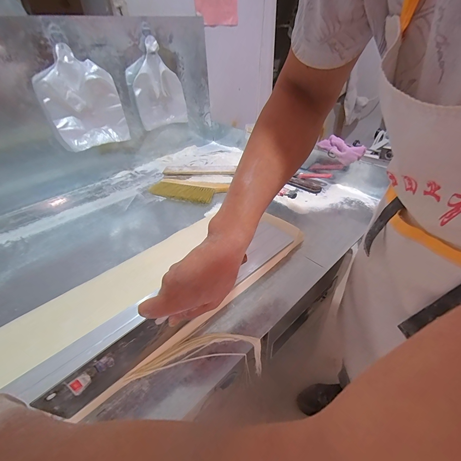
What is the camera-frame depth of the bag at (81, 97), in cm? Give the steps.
Opposite edges: (58, 42), (93, 147)
Physical size across the view: about 32.7 cm
Size in the image = sqrt((93 - 58)^2 + (147 - 42)^2) = 111 px
Focal length: about 240 px
Depth = focal length * physical size / size in the image = 240 * 32.7 / 111 = 70.7 cm
